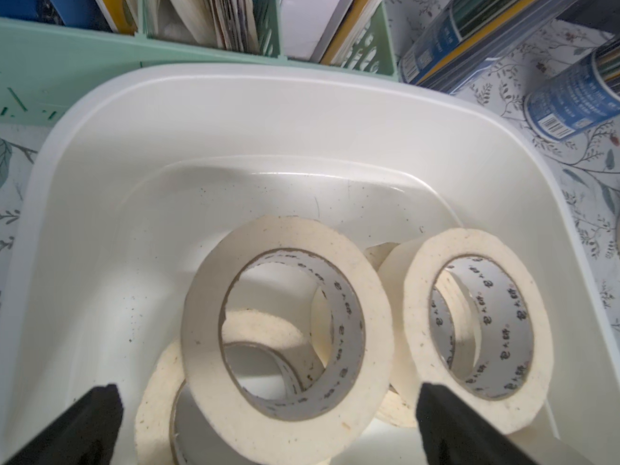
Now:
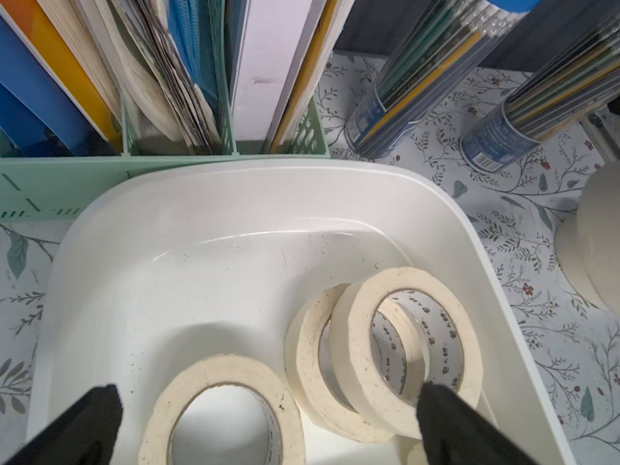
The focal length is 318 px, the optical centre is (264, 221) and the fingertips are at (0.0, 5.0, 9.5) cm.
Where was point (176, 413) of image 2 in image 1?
[184, 372]
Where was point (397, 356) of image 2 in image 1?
[444, 333]
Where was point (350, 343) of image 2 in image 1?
[405, 312]
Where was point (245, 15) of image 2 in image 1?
out of view
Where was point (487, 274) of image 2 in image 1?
[572, 247]
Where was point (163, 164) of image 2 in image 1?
[187, 57]
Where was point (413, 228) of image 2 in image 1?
[478, 187]
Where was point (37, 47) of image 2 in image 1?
out of view
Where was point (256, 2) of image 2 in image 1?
out of view
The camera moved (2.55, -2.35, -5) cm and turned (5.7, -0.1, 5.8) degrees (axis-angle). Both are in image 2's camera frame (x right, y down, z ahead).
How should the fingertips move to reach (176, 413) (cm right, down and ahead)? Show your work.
Match in image 1: (184, 372)
Lens distortion: small
With the camera's turn undone = (184, 372) rotated by (-5.7, 0.1, -5.8) degrees = (198, 421)
Shift in x = 198 - 176 = 22 px
Pixels from centre = 198 - 264 = -66 px
Depth = (focal length · move right - pixels from centre · move ahead) / shift = (318 · 2.55 - (-66) · (-5)) / 22 = (810.9 - 330) / 22 = 480.9 / 22 = 21.9 cm
Right of the camera ≈ -6.1 cm
Down from the camera ≈ 12.4 cm
Offset = (right, down, depth) - fingertips = (-6.1, 12.4, 21.9) - (0.0, 5.0, 9.5) = (-6.1, 7.4, 12.4) cm
Between the fingers? no
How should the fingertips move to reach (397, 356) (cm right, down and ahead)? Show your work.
Match in image 1: (444, 333)
Lens distortion: small
With the camera's turn undone = (444, 333) rotated by (-5.7, 0.1, -5.8) degrees = (464, 350)
Shift in x = 464 - 397 = 67 px
Pixels from centre = 464 - 264 = 200 px
Depth = (focal length · move right - pixels from centre · move ahead) / shift = (318 · 2.55 - 200 · (-5)) / 67 = (810.9 - (-1000)) / 67 = 1810.9 / 67 = 27.0 cm
Right of the camera ≈ 11.3 cm
Down from the camera ≈ 10.7 cm
Offset = (right, down, depth) - fingertips = (11.3, 10.7, 27.0) - (0.0, 5.0, 9.5) = (11.3, 5.7, 17.5) cm
Between the fingers? no
